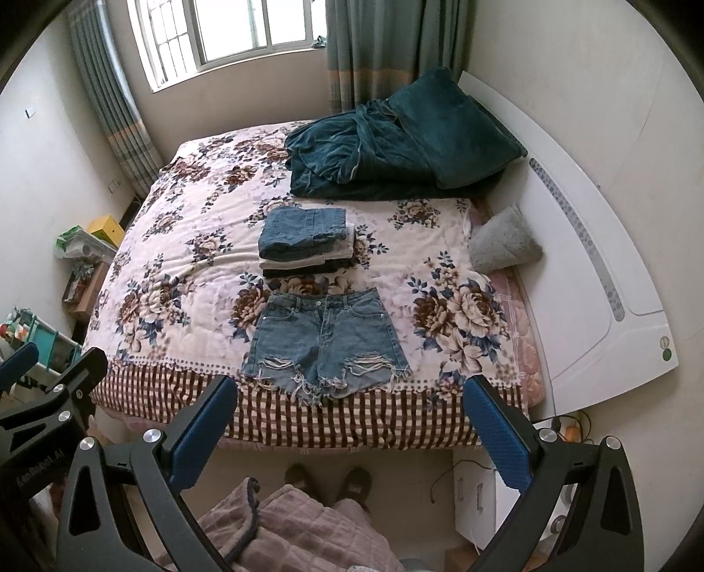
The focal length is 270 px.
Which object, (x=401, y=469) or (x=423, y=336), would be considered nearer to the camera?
(x=423, y=336)

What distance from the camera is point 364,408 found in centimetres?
68.5

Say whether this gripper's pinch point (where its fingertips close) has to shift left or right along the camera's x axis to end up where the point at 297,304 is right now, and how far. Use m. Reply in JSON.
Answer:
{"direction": "left", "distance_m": 0.159}

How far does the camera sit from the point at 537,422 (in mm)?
730

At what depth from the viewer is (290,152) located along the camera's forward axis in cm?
120.9

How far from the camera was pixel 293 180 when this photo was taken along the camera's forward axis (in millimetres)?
1120

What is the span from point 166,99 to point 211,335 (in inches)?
76.40

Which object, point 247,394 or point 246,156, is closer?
point 247,394

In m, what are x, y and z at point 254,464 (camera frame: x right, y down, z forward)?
(-0.417, 0.729, 0.991)

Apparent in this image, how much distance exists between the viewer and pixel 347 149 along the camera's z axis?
1.03 metres

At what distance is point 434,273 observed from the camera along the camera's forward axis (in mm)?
899

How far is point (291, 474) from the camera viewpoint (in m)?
0.96

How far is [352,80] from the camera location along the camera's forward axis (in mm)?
1315

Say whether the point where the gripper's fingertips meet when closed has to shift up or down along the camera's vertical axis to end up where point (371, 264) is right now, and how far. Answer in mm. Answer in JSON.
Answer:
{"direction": "up", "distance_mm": 154}

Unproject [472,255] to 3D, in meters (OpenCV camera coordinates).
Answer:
(0.455, -0.160, 0.921)

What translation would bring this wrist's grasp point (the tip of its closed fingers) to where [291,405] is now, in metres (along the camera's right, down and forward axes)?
(-0.154, 0.249, 0.554)

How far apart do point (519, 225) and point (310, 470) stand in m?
1.27

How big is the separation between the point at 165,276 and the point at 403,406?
0.97 m

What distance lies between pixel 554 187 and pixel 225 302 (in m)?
1.22

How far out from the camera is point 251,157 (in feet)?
4.16

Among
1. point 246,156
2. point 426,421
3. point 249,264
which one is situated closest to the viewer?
point 426,421

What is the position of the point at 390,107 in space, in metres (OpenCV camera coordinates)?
(0.210, -0.967, 1.113)

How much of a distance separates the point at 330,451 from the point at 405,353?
1.168 ft

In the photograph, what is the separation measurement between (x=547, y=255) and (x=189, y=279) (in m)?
1.30

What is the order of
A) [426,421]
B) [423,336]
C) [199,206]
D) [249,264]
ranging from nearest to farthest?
[426,421] → [423,336] → [249,264] → [199,206]

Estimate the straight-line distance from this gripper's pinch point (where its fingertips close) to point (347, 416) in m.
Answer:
0.61

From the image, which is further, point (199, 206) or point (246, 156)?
point (246, 156)
